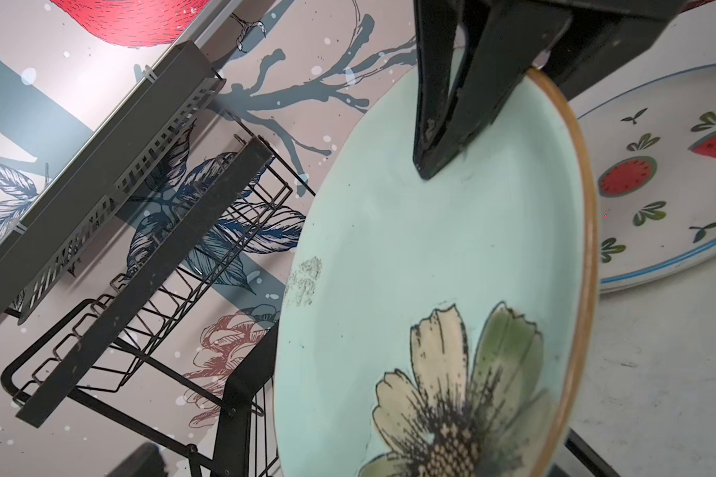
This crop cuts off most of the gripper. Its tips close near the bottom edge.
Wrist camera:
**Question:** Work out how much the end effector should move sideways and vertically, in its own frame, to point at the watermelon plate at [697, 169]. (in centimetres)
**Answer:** 25.2 right, then 3.1 up

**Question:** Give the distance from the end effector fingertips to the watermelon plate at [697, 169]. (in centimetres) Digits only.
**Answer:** 30.7

